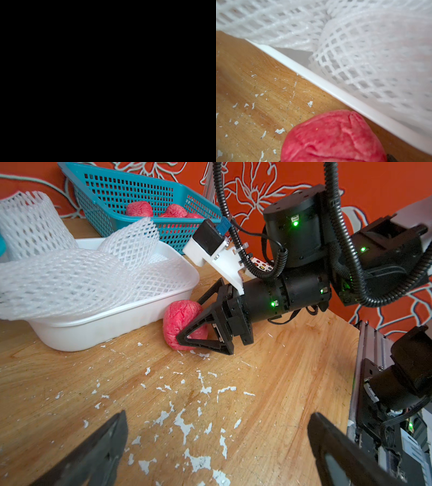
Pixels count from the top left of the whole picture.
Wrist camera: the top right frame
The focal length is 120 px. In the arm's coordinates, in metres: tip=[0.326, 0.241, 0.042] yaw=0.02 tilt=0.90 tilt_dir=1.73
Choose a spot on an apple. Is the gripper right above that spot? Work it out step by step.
Apple: at (333, 155)
Where the gripper would land: (339, 161)
Gap right in the image ~ 0.003 m
Gap up in the image ~ 0.005 m
Image right, in the arm's axes = (cos(yaw), sin(yaw)) = (cos(0.02), sin(0.02)) = (1.000, 0.020)
Image up, in the arm's axes = (-sin(yaw), cos(yaw)) = (-0.020, 1.000)
Move = gap right * image right + gap up * image up = 0.003 * (1.000, 0.020) + 0.005 * (-0.020, 1.000) = (0.003, 0.005) m
Target = tip + move = (0.326, 0.241) + (0.003, 0.005) = (0.329, 0.246) m
Distance to move = sqrt(0.003**2 + 0.005**2) = 0.006 m
Lined up (within 0.02 m)? 0.006 < 0.02, so yes
